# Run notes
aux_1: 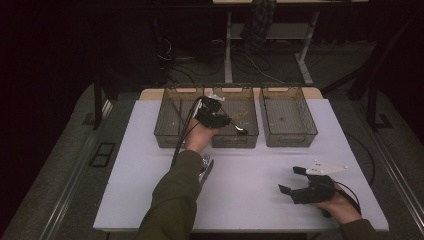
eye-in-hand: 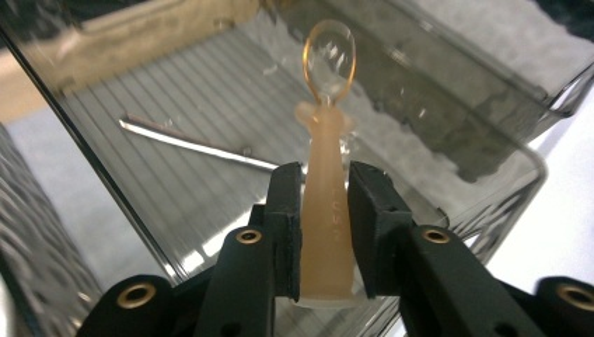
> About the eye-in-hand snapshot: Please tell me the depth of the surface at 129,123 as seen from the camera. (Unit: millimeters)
209
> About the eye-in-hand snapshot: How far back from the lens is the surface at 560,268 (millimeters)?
198
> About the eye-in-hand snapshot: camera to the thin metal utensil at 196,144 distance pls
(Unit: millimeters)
207
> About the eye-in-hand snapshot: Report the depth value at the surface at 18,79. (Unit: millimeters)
191
